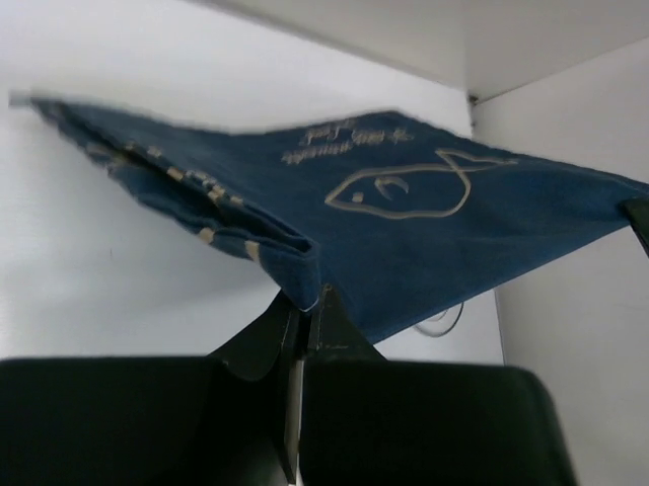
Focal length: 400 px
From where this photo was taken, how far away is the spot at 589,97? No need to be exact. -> That's 77 centimeters.
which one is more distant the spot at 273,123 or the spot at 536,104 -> My answer is the spot at 536,104.
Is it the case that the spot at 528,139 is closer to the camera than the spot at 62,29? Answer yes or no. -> No.
